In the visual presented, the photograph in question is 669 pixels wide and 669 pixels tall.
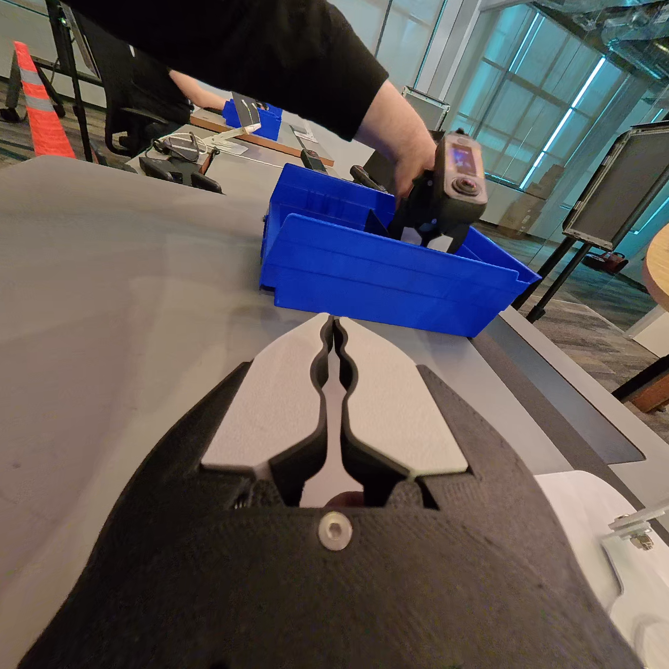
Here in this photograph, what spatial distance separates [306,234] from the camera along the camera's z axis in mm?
236

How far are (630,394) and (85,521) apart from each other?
2.032 meters

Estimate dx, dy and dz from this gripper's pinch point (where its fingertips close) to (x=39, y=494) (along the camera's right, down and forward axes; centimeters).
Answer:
(-13.8, 8.3, -1.4)

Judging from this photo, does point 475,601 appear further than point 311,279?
No

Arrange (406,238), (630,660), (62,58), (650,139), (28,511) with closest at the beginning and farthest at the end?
1. (630,660)
2. (28,511)
3. (406,238)
4. (650,139)
5. (62,58)

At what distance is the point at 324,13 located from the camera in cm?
28.0

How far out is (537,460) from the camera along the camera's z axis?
24.1cm

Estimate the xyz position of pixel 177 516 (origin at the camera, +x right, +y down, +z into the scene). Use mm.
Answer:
(-31, 36, 56)

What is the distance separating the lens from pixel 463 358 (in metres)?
0.331

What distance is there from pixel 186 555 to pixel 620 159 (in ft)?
4.480

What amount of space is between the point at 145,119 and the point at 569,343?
11.512 ft

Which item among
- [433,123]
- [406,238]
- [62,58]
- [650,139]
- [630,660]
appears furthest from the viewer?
[62,58]

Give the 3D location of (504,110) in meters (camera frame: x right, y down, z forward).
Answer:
(2.731, -3.597, 4.503)

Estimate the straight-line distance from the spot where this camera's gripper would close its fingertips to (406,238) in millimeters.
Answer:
254

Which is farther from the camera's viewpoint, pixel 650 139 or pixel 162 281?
pixel 650 139

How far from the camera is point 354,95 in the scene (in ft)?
1.031

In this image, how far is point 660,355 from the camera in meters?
2.823

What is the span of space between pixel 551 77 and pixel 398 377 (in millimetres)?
6662

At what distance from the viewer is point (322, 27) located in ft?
0.926

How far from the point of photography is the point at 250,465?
0.065 metres

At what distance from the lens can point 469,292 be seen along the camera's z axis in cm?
30.9

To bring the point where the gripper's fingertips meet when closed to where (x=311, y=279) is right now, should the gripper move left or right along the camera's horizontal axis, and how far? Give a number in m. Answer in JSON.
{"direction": "left", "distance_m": 0.023}

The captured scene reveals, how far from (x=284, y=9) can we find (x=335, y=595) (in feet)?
1.368

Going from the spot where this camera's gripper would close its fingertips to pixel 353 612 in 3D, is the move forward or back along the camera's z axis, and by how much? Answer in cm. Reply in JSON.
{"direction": "back", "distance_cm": 10.3}

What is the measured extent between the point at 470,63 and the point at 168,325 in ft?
19.085

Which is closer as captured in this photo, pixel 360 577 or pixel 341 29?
pixel 360 577

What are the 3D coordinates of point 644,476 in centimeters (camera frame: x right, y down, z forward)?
(29.4, 13.4, 26.6)
